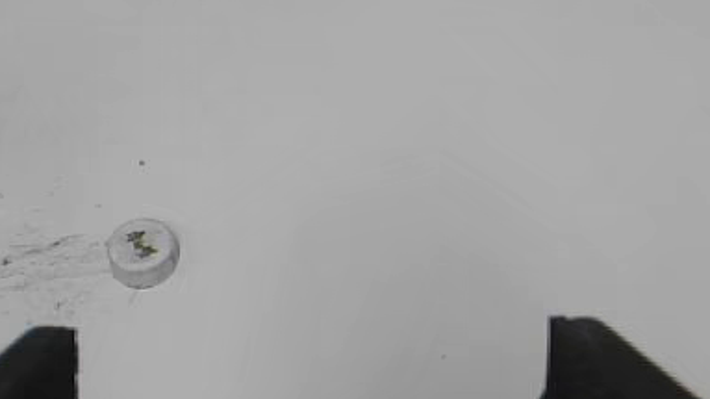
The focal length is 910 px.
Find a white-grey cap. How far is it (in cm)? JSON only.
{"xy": [141, 251], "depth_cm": 39.0}
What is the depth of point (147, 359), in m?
0.37
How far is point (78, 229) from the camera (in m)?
0.41
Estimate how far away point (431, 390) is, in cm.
36.3
